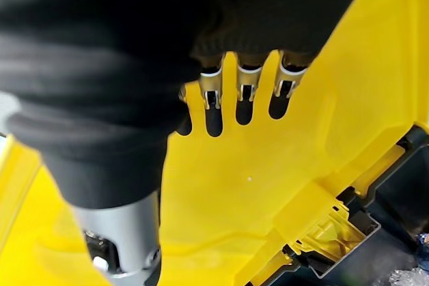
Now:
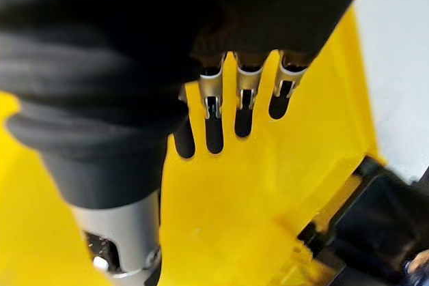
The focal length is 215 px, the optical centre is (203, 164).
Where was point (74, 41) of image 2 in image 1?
on the gripper
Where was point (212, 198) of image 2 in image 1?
[275, 152]
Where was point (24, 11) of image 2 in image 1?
on the gripper
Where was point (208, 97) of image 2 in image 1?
on the gripper
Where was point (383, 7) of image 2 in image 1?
out of view
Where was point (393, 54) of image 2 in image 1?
out of view
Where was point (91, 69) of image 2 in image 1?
on the gripper
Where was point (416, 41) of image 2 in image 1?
out of view
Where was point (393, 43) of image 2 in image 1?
out of view
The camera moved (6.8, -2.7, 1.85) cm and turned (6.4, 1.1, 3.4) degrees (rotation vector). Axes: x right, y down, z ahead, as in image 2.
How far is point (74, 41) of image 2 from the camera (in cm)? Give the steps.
Match in image 1: it moves with the camera, so can't triangulate
Depth by eye ≈ 4.4 cm
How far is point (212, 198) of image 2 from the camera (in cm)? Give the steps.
Match in image 1: (275, 152)
Lens distortion: small
Corrected for the turn = (275, 152) rotated by (-6.4, -1.1, -3.4) degrees = (270, 172)
Shift in x = 270 - 212 = 58 px
Pixels from centre = 270 - 203 = 67 px
Depth = (focal length * move right - pixels from centre * move ahead) / shift = (215 * 6.8 - 67 * 1.85) / 58 = (1462 - 123.95) / 58 = 1338.05 / 58 = 23.1 cm
